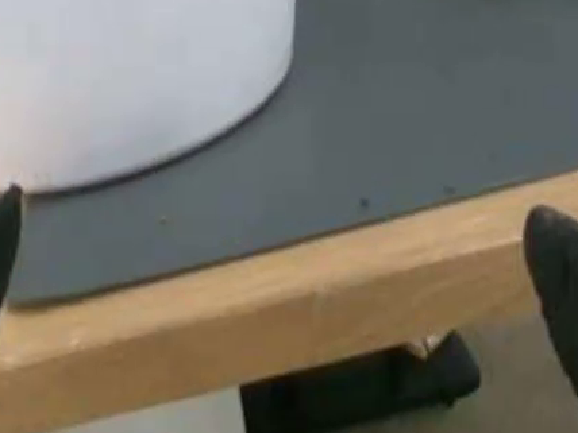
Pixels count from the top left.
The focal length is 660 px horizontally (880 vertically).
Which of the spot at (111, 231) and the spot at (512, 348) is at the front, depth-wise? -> spot at (111, 231)
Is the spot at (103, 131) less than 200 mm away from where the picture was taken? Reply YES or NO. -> NO
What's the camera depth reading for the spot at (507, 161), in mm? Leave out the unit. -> 248
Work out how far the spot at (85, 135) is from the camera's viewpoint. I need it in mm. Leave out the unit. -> 257
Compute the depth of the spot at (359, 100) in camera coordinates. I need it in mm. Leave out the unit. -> 303
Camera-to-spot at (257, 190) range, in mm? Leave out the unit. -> 256
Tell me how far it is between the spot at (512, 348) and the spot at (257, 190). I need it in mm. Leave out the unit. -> 1260
